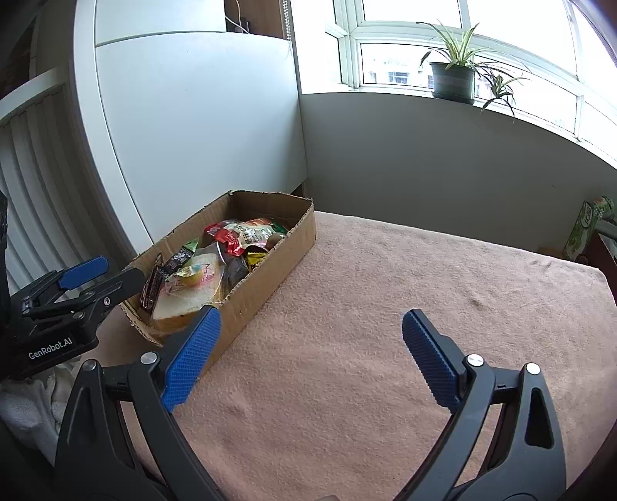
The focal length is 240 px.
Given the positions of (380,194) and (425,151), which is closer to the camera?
(425,151)

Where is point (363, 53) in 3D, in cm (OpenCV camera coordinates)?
(32.6, -116.3, 108.6)

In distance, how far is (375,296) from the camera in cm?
26.0

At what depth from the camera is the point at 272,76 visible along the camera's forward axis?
1.792ft

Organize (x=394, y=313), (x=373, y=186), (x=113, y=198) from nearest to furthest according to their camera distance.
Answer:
1. (x=394, y=313)
2. (x=113, y=198)
3. (x=373, y=186)

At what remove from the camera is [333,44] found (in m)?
0.986

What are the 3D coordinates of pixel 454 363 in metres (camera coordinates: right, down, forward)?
(0.050, 0.042, 0.063)

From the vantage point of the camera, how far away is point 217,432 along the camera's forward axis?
0.146 metres

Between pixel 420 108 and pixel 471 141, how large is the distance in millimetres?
189

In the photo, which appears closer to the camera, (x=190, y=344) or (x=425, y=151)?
(x=190, y=344)

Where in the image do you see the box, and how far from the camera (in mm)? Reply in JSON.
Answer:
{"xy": [269, 265], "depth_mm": 244}

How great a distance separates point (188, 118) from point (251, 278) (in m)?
0.349

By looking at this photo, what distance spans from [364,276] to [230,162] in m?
0.398

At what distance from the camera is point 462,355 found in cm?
6.7

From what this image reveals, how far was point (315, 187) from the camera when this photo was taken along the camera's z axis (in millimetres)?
894

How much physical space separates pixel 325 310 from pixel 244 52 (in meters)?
0.590

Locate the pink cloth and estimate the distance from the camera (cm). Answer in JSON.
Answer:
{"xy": [385, 328], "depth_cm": 22.6}

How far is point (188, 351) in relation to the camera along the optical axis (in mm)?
75

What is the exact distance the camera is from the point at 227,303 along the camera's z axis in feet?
0.644
